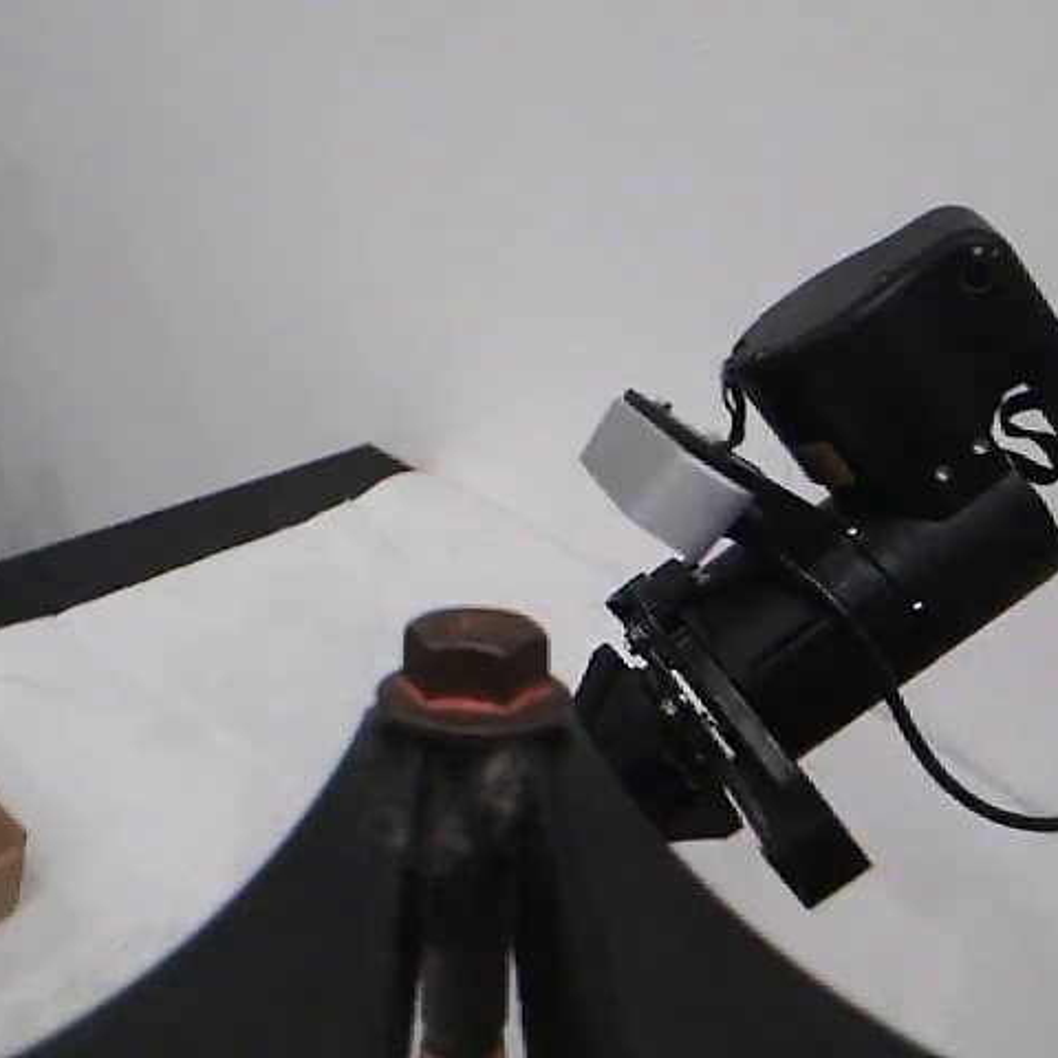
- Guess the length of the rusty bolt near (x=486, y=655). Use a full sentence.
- End to end, the rusty bolt near (x=486, y=655) spans about 1.5 centimeters.
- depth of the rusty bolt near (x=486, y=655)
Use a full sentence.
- The range from the camera to the rusty bolt near (x=486, y=655) is 10.5 centimeters.
